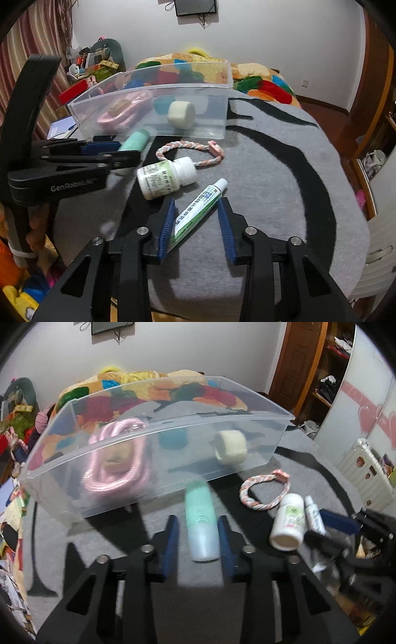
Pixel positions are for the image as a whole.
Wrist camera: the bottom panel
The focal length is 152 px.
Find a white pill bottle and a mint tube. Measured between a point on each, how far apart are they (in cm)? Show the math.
White pill bottle: at (288, 522), depth ≈ 10.4 cm
Mint tube: at (200, 520), depth ≈ 11.2 cm
Offset across the image ≈ 7.1 cm
Depth offset = 11.2 - 10.4 = 0.8 cm
Total distance = sqrt(offset across the image^2 + depth offset^2) = sqrt(7.1^2 + 0.8^2) = 7.1 cm
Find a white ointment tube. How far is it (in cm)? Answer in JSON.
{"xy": [314, 514], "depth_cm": 12.0}
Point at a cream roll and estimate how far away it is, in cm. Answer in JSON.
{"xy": [231, 447], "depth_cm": 13.0}
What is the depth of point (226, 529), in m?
0.10
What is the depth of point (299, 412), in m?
1.04
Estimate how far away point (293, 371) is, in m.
1.31
